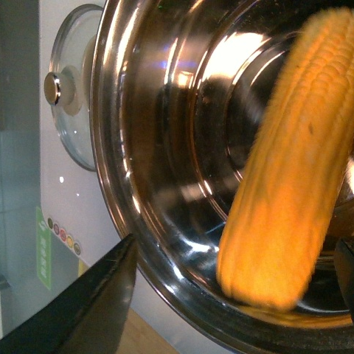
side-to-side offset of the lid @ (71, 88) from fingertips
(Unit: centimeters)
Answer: Left by 20.4 centimeters
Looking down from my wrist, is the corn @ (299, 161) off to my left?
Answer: No
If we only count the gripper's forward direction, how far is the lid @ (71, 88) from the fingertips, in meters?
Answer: 0.342 meters
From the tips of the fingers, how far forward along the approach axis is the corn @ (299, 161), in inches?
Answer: 2.1 inches
